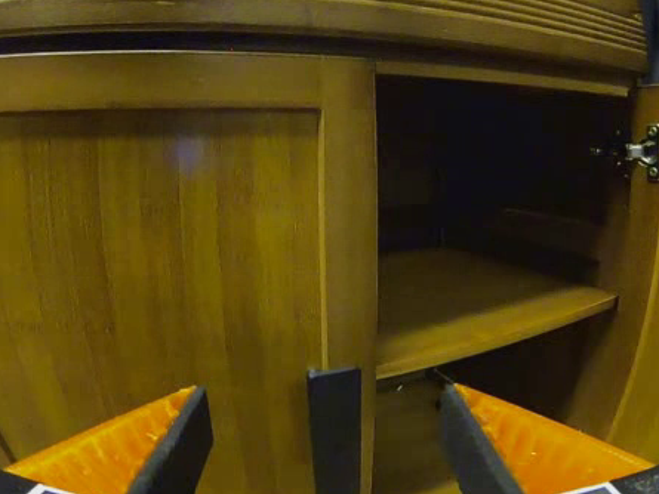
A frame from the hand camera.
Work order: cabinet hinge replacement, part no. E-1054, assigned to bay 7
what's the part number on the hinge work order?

E-1054

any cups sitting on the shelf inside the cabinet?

No, there aren't any cups on the shelf.

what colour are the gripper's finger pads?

The finger pads are orange.

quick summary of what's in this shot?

A gripper with two fingers is in front of a wooden cabinet, with one door closed and the right side open to show a shelf.

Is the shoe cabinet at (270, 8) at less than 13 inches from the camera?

yes

